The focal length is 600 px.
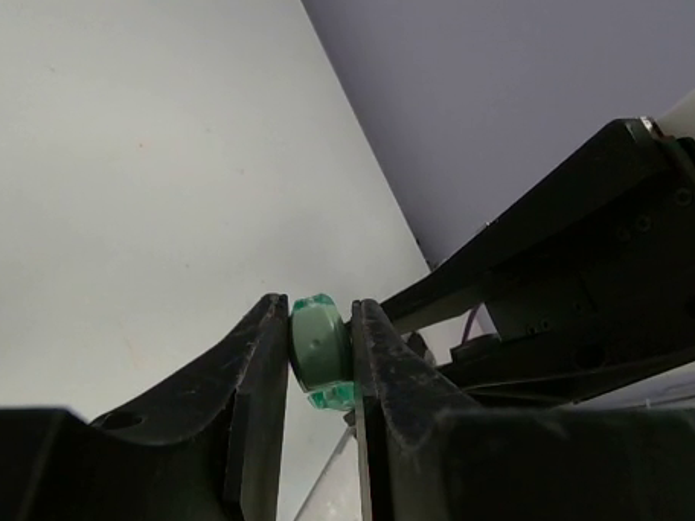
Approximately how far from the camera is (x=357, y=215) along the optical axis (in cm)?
68.2

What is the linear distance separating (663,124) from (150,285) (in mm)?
312

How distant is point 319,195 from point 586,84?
1.174 feet

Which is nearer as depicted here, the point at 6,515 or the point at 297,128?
the point at 6,515

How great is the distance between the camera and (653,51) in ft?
2.195

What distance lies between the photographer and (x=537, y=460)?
3.3cm

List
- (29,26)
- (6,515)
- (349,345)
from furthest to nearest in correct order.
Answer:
(29,26) > (349,345) > (6,515)

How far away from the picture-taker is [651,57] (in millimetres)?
672

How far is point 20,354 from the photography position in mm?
301

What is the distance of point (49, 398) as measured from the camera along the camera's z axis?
0.306m

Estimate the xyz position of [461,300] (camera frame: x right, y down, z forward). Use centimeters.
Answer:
(3.9, 1.4, 20.6)

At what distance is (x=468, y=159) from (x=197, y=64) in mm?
405

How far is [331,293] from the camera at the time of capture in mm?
578

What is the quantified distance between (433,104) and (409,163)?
0.286 ft

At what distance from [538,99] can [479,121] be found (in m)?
0.077

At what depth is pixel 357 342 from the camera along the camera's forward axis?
110 millimetres

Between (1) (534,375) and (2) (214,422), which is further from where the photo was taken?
(1) (534,375)

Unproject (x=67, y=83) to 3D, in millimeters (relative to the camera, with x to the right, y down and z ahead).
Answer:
(-182, -115, 381)

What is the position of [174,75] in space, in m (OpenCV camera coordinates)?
(-0.140, -0.150, 0.477)

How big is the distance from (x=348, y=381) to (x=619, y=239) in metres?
0.125

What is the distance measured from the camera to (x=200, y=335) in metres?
0.412

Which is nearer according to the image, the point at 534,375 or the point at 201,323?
the point at 534,375

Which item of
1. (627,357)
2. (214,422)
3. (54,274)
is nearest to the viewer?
(214,422)
